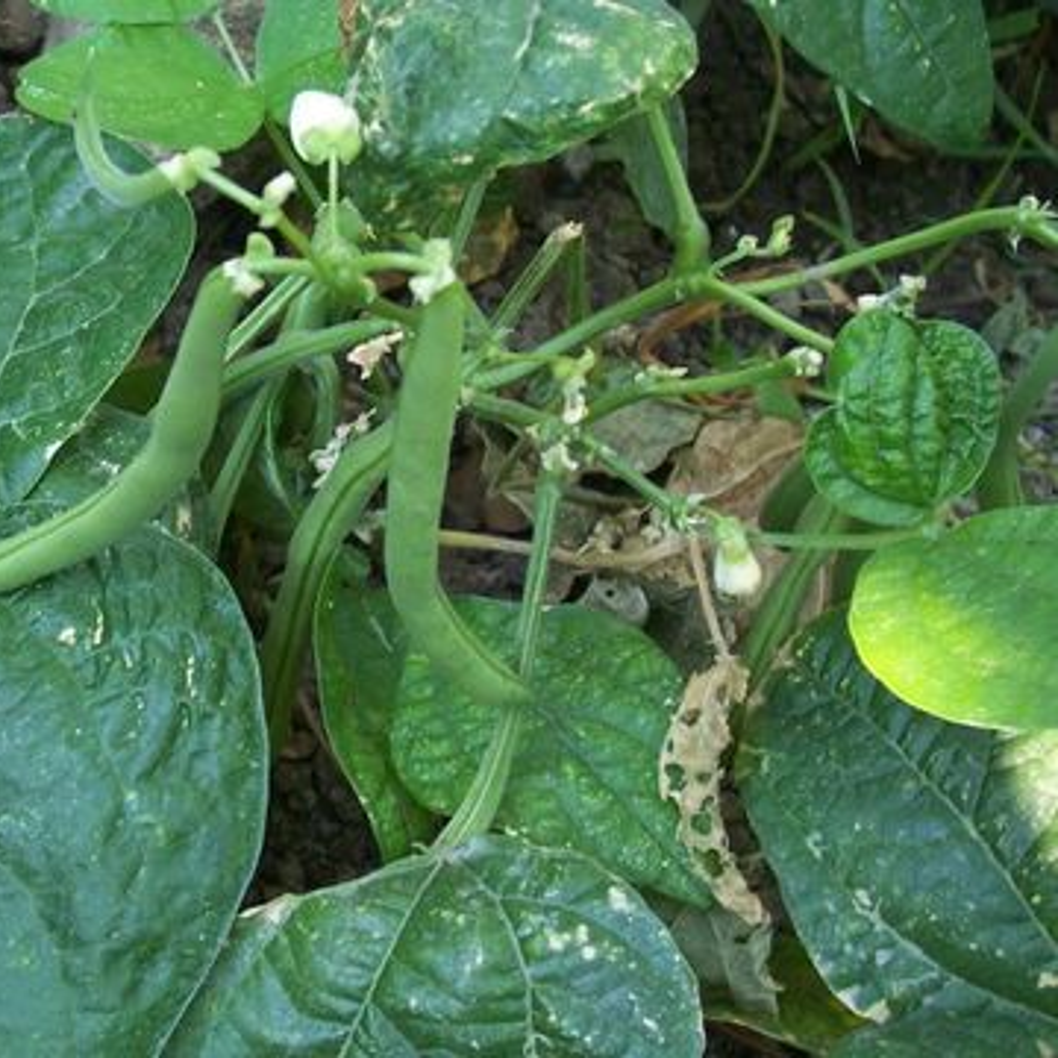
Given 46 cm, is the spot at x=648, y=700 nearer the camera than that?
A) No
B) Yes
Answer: A
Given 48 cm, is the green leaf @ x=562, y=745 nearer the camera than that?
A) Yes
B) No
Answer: B
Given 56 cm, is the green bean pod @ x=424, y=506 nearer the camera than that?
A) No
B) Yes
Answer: A
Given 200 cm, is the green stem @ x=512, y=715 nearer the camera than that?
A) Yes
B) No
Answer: A
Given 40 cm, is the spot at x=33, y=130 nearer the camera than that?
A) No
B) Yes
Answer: A
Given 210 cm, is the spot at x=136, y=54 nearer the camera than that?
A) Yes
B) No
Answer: A
